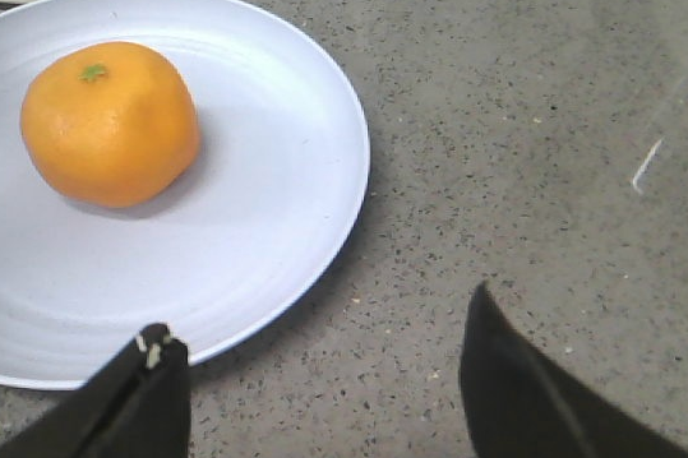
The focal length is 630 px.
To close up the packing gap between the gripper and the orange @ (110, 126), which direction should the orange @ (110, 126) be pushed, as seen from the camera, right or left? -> Right
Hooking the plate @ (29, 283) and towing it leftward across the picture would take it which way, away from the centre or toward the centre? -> Away from the centre
